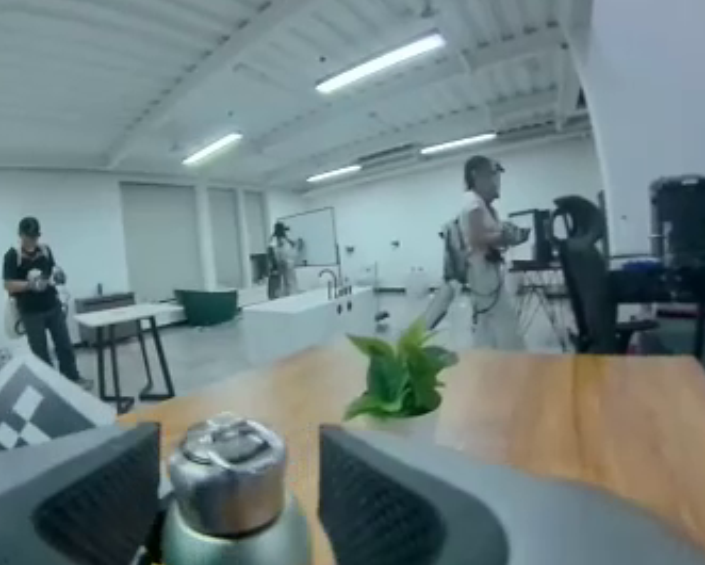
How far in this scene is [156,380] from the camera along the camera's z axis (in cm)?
280.7

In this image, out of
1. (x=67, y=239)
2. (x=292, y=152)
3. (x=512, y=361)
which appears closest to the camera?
(x=512, y=361)

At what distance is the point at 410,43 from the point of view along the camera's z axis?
2341 millimetres

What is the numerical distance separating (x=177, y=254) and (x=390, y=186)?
400.0cm

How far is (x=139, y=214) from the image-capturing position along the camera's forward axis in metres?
4.196

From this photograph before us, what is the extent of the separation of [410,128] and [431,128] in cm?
35.3

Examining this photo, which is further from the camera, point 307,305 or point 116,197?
point 116,197

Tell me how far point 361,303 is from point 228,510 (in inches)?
149.08

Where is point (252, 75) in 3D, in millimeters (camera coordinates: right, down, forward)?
(-922, -2189, 2890)

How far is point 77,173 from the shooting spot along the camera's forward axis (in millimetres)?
3381

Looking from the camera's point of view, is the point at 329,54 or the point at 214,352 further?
the point at 214,352

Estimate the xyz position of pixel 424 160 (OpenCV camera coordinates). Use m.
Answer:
(1.368, -2.134, 5.774)

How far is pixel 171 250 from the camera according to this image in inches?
183.42

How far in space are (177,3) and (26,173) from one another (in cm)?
343.0

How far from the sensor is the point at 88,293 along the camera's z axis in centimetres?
351.9

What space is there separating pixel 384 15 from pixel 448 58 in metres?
1.178

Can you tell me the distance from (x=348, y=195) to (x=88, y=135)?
4.454 metres

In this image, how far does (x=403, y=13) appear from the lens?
2.453 m

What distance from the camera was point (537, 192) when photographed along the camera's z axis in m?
5.469

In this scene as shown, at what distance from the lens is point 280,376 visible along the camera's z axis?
0.793m

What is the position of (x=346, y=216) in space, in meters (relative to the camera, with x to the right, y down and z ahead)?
(-0.091, -1.221, 6.023)

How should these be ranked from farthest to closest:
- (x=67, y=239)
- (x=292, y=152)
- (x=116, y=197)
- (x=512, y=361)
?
1. (x=292, y=152)
2. (x=116, y=197)
3. (x=67, y=239)
4. (x=512, y=361)

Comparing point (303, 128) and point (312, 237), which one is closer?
point (303, 128)
